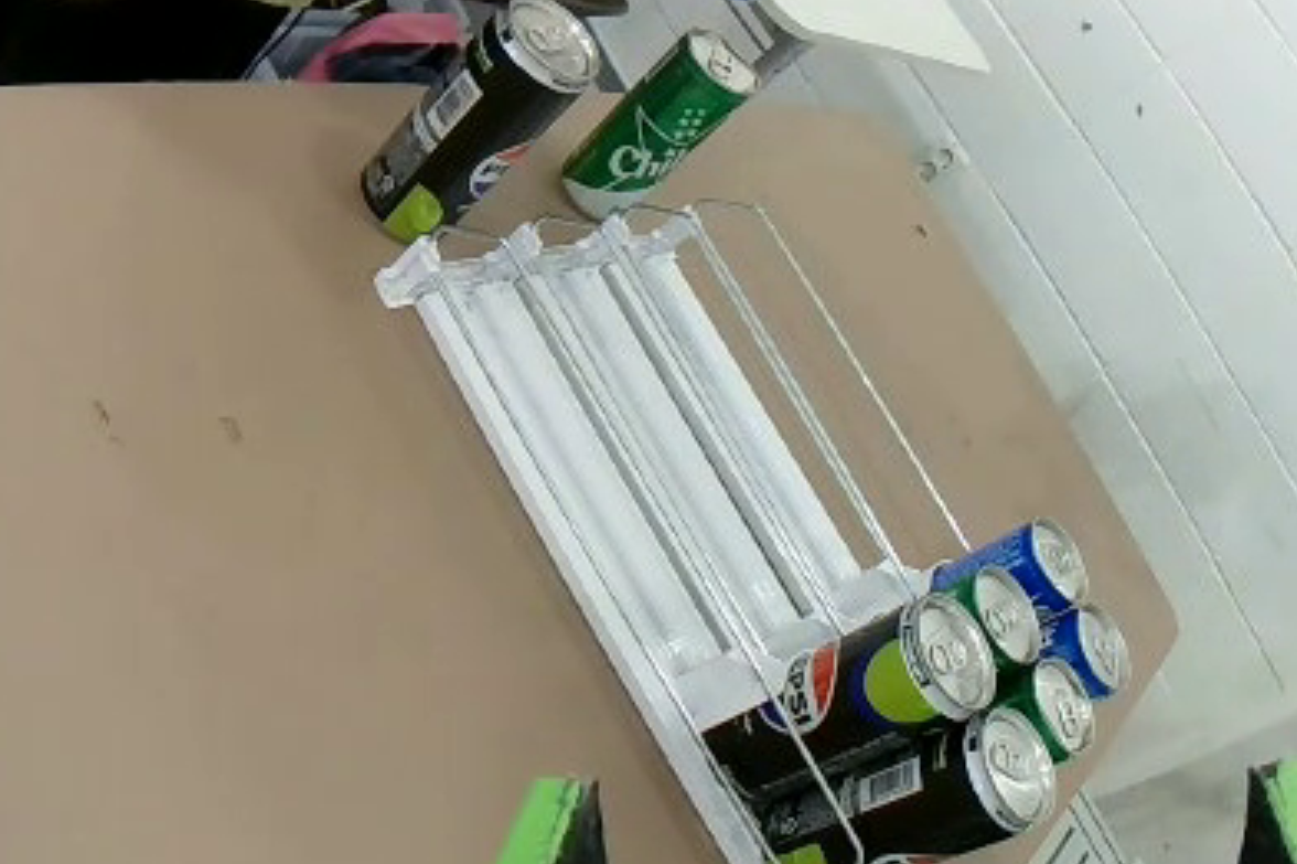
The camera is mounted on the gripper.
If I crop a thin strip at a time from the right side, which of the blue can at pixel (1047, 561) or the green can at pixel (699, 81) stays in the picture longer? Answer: the green can
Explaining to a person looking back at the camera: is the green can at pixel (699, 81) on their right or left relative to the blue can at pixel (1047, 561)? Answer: right
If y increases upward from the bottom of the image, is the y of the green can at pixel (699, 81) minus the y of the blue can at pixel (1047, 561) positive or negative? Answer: positive
